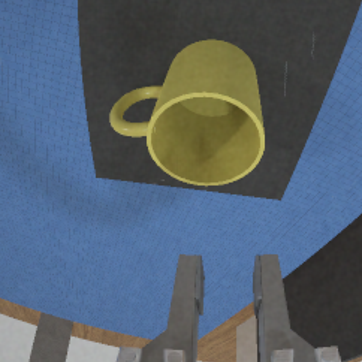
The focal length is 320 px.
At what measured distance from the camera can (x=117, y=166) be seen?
35.1 cm

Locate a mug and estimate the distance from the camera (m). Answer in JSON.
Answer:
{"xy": [202, 124], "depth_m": 0.275}

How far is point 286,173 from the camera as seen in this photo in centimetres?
33.0

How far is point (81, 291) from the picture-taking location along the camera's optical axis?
628 millimetres

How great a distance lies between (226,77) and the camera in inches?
7.50

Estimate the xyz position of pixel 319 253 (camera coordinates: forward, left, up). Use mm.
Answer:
(785, -376, -198)

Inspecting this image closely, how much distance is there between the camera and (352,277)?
62.8 cm

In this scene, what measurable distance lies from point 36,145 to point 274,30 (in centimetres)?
27.9

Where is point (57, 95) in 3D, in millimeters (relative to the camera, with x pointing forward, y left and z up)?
(291, 124, 85)

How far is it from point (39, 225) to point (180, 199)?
241mm

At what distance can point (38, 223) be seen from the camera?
0.46m

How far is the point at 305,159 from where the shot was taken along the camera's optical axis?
31.3cm

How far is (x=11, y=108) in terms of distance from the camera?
30.7 centimetres

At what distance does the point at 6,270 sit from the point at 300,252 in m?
0.60
